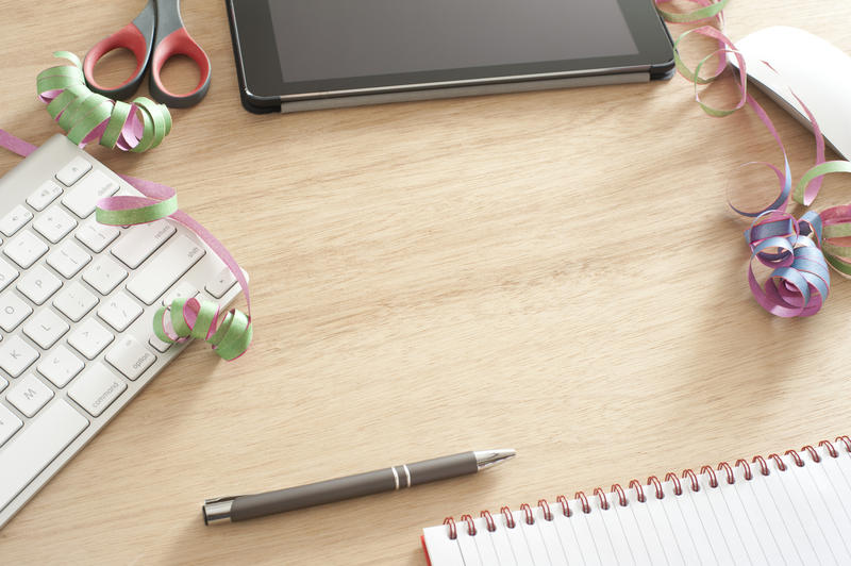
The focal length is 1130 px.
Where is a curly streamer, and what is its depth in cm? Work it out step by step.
Location: (184, 310)
Edges: (122, 176), (235, 356)
Size in the image = sqrt((235 - 122)**2 + (356 - 176)**2) = 213 px
Real size ~ 10.0 cm
Distance = focal length * real size / size in the image = 1130 * 10.0 / 213 = 53.1 cm
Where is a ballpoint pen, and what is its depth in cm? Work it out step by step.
Location: (351, 485)
Edges: (204, 515), (515, 453)
Size in the image = sqrt((515 - 204)**2 + (515 - 453)**2) = 317 px
Real size ~ 14.2 cm
Distance = focal length * real size / size in the image = 1130 * 14.2 / 317 = 50.6 cm
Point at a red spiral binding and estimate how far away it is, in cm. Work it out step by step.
Location: (654, 484)
Edges: (450, 529), (849, 446)
Size in the image = sqrt((849 - 450)**2 + (529 - 446)**2) = 408 px
Real size ~ 18.7 cm
Distance = focal length * real size / size in the image = 1130 * 18.7 / 408 = 51.8 cm
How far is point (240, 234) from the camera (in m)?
0.572
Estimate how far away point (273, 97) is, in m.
0.602
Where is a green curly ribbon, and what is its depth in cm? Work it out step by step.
Location: (99, 111)
Edges: (36, 81), (162, 139)
Size in the image = sqrt((162 - 36)**2 + (139 - 81)**2) = 139 px
Real size ~ 7.0 cm
Distance = focal length * real size / size in the image = 1130 * 7.0 / 139 = 56.9 cm
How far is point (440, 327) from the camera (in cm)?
55.8
